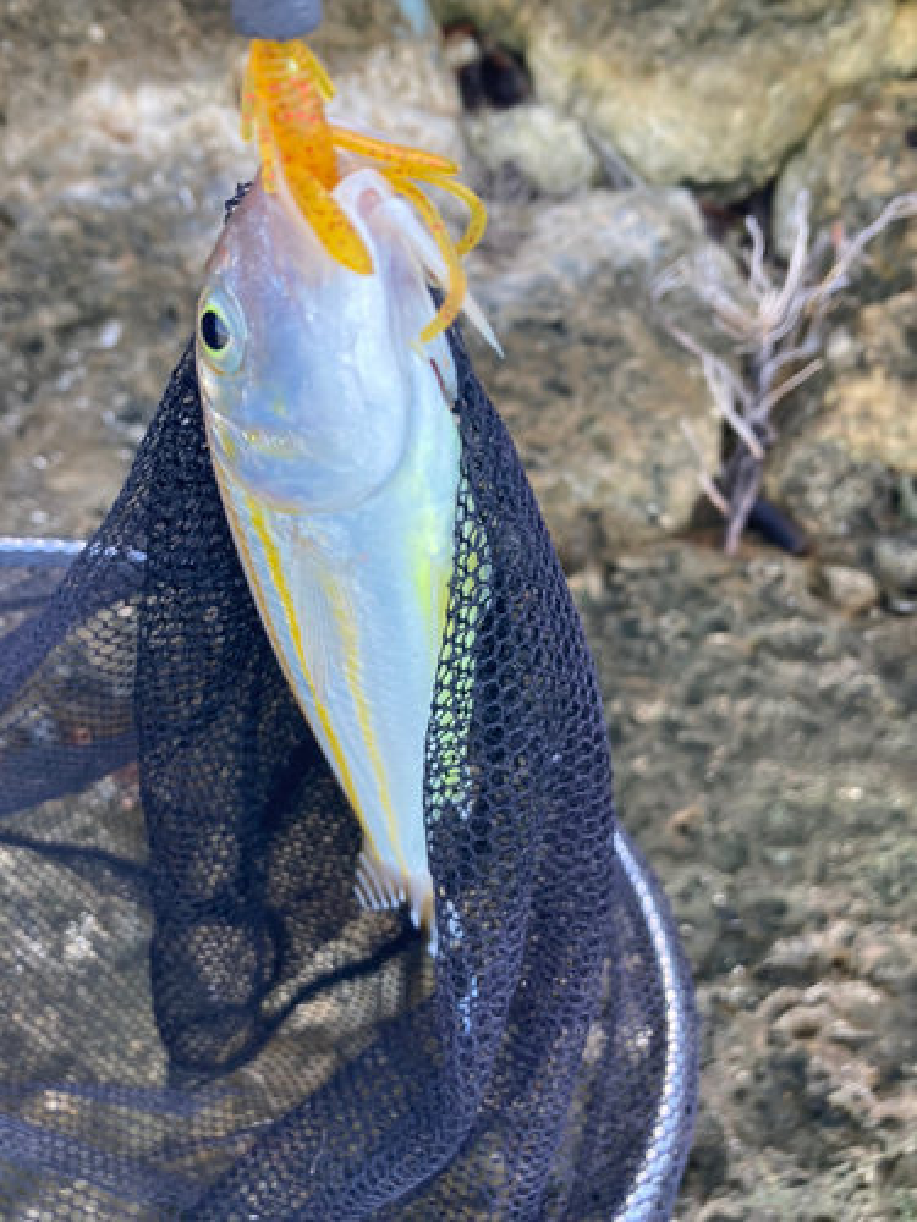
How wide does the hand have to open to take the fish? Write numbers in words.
five centimetres
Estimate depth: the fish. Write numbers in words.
twenty-five centimetres
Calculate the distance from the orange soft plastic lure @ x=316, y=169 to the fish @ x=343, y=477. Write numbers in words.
six centimetres
